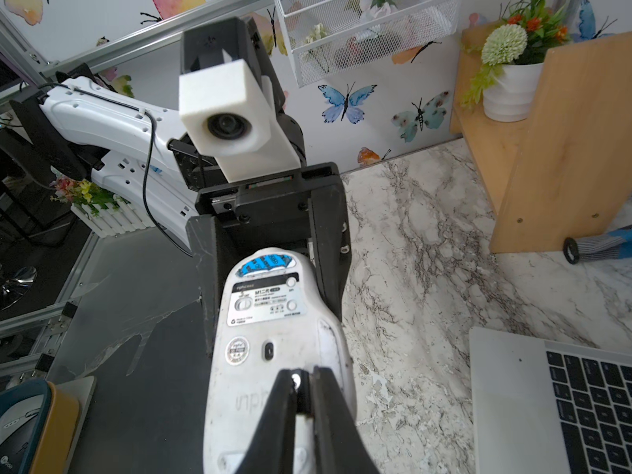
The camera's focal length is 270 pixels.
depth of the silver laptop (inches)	13
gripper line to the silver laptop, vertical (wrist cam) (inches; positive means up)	-10
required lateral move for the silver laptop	right
